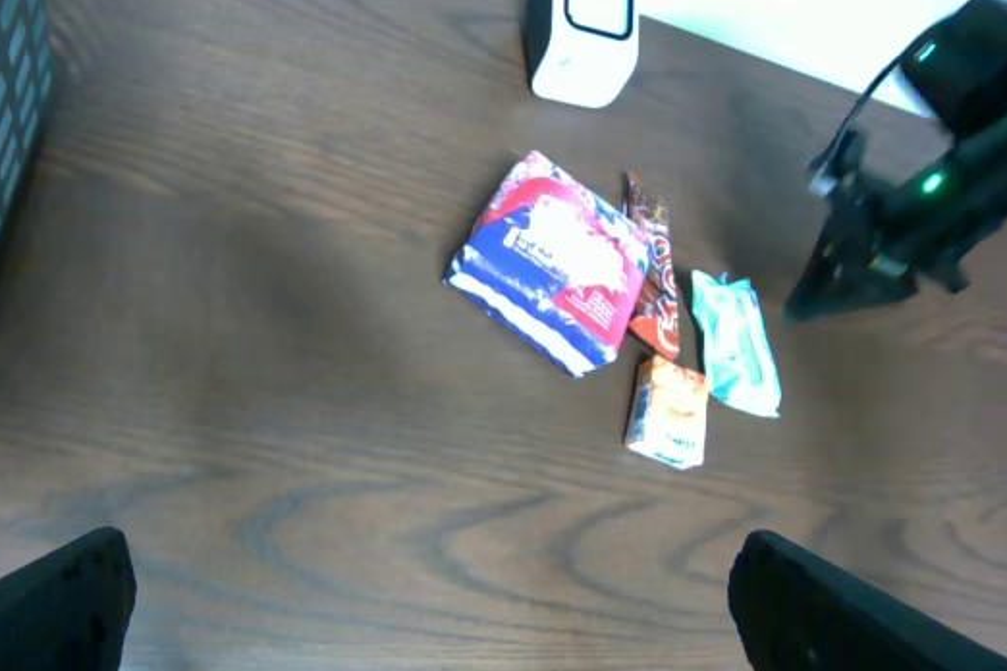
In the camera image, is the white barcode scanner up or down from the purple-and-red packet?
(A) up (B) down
(A) up
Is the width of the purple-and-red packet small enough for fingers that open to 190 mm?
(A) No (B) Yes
(B) Yes
